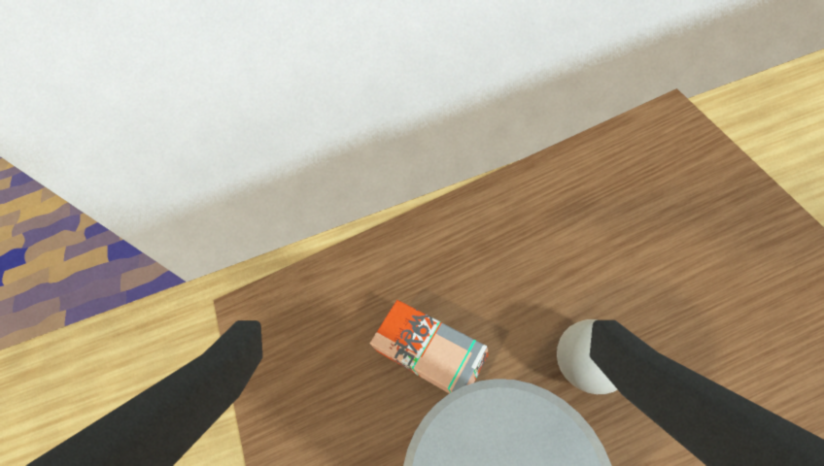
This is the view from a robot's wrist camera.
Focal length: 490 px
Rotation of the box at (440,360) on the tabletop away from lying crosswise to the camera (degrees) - 31 degrees
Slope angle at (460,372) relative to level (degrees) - 0 degrees
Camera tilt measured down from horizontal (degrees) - 59 degrees
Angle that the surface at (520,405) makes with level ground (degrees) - 0 degrees
